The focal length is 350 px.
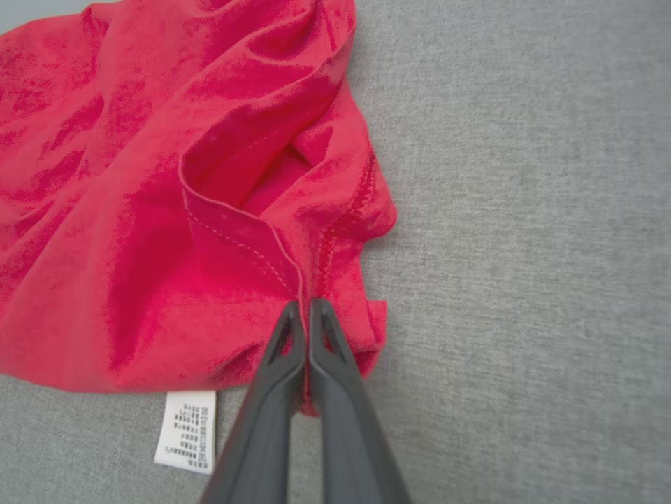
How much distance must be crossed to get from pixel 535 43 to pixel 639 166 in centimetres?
7.3

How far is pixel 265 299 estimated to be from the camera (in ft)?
0.408

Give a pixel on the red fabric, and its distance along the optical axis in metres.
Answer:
(134, 211), 0.122 metres

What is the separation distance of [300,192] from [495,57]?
10.8cm

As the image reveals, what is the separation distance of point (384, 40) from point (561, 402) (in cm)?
17.4

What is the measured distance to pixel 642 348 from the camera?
0.318 ft

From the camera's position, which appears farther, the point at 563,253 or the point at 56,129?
the point at 56,129

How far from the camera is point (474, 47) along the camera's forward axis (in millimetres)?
161

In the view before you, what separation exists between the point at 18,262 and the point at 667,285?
0.834 ft

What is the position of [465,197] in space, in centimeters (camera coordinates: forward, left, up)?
(12.6, -4.5, 1.9)

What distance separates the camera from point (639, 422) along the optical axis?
0.091 m

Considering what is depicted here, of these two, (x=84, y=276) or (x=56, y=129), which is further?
(x=56, y=129)

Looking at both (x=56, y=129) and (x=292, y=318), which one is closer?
(x=292, y=318)

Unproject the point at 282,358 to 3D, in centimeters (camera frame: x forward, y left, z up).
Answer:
(7.7, 1.2, -2.4)

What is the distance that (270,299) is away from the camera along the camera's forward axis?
0.405 ft

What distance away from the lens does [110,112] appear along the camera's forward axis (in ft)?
0.547

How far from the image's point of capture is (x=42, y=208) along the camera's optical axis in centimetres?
16.5

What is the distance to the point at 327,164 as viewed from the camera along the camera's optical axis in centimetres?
12.8
